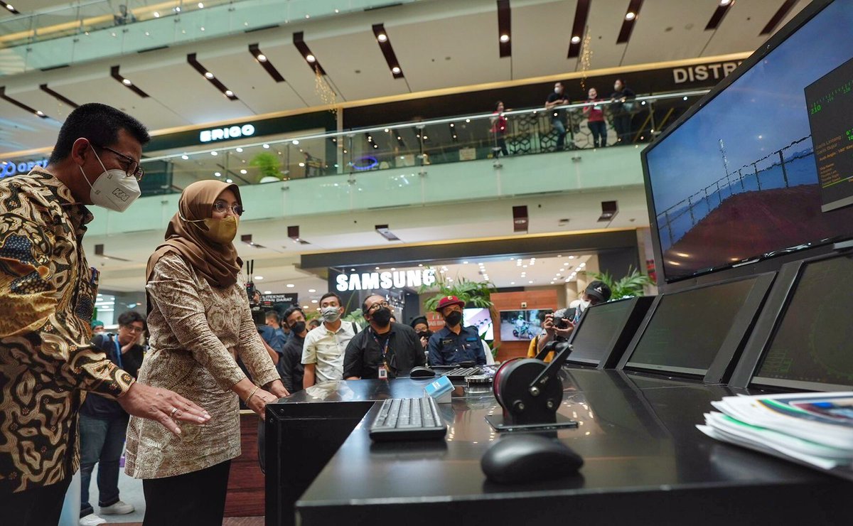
the large monitor near (698, 329) z distance from camera - 1.45 meters
the white face mask near (112, 188) z distance from camera - 1.39 meters
camera-to-black keyboard near (408, 420) distance - 0.92 meters
